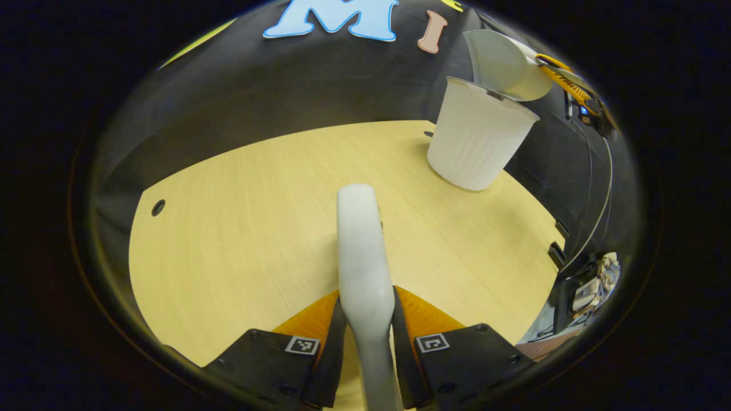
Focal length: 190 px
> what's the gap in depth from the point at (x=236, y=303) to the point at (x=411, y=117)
42.3 cm.
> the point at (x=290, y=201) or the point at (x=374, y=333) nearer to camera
The point at (x=374, y=333).
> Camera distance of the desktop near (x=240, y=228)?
22.3 cm.
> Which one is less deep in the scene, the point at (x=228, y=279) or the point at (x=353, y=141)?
The point at (x=228, y=279).
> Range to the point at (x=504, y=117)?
20.2 cm.
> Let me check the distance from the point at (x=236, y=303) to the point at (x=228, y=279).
3.7 cm.
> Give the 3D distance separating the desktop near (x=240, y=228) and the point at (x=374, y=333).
23.8 cm.
